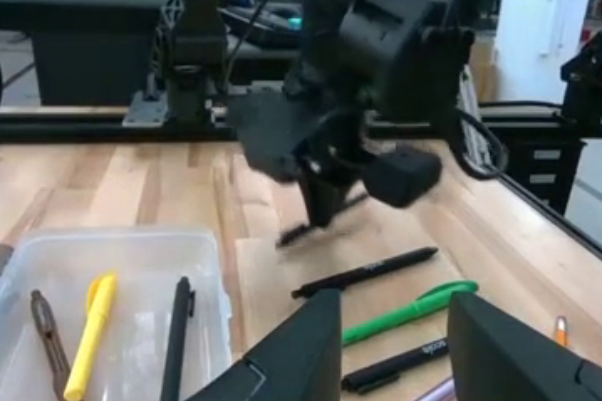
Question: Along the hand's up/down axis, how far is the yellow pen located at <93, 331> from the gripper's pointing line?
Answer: Around 4.9 in down, I think.

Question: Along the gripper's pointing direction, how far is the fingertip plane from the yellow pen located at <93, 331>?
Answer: About 7.5 in, forward only.

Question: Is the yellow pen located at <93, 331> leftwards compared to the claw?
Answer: Yes.

